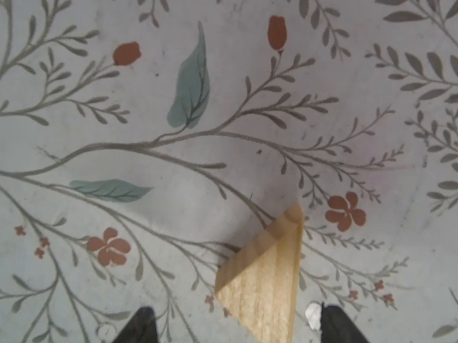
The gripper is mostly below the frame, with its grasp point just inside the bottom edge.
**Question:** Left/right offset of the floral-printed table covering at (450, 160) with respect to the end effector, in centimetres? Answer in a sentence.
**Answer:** In the left-right direction, the floral-printed table covering at (450, 160) is displaced from the claw by 7.4 centimetres to the right.

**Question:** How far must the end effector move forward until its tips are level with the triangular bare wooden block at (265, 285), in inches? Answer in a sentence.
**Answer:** Along the gripper's pointing direction, the triangular bare wooden block at (265, 285) lies ahead of the fingertips by 0.5 inches.

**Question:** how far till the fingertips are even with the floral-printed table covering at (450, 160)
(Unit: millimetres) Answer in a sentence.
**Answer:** Depth-wise, along the approach, the floral-printed table covering at (450, 160) lies in front of the fingers by 34 millimetres.

